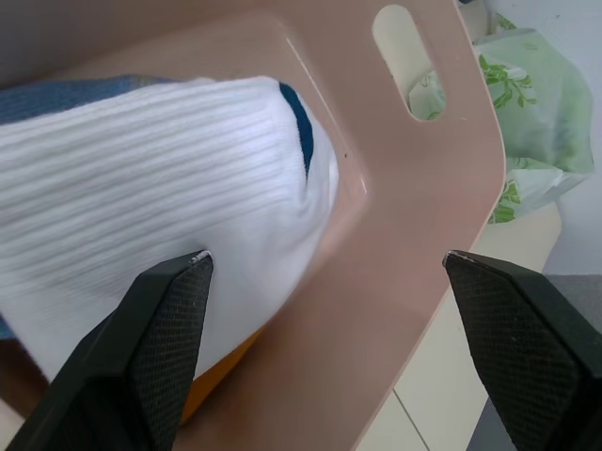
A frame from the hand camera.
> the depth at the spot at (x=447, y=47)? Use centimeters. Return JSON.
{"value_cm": 21}
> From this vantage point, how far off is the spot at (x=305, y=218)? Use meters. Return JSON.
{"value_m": 0.13}
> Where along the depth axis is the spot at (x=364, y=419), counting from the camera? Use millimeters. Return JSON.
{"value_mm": 128}
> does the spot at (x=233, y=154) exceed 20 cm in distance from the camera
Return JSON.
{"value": false}
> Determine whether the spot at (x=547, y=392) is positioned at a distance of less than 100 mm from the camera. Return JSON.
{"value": true}
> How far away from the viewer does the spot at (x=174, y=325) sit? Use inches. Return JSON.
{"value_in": 3}
